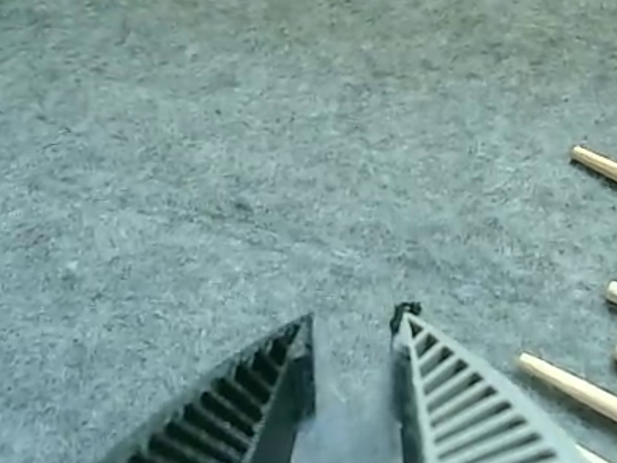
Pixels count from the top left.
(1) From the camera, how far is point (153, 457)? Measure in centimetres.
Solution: I'd say 9.5 cm.
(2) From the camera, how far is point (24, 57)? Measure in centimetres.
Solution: I'd say 31.0 cm.
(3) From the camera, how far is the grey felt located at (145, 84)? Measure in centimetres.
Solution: I'd say 28.9 cm.
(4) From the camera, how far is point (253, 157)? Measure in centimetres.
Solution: I'd say 25.8 cm.
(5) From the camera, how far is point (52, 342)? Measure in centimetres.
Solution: I'd say 22.3 cm.
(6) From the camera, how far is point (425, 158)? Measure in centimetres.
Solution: I'd say 24.6 cm.
